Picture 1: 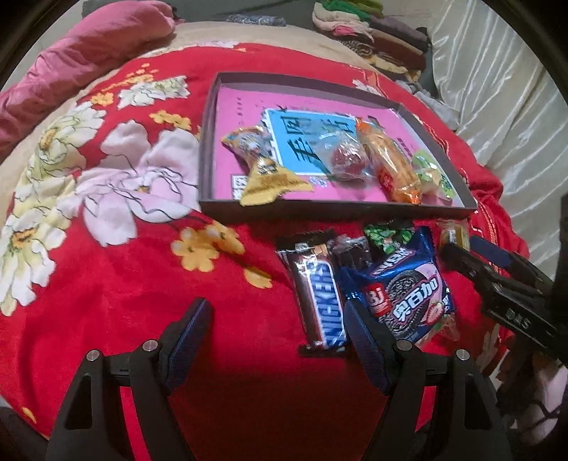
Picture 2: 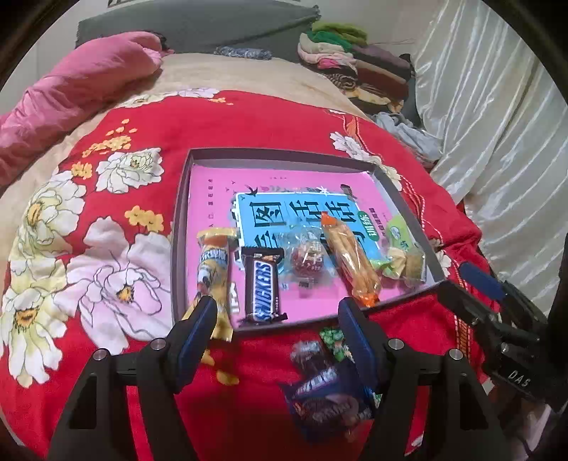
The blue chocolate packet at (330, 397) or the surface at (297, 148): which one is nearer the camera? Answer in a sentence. The blue chocolate packet at (330, 397) is closer.
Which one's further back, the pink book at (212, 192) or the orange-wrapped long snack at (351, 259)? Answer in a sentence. The pink book is further away.
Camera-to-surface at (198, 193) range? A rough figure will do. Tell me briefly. 24 cm or so.
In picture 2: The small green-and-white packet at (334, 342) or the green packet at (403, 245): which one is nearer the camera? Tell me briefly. Going with the small green-and-white packet.
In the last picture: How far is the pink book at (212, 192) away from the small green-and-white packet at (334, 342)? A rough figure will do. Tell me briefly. Just about 21 cm.
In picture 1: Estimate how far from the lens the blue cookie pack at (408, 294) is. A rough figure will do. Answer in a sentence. I'd say 11 cm.
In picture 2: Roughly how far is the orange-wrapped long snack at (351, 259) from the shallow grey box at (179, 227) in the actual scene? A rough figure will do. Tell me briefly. approx 17 cm
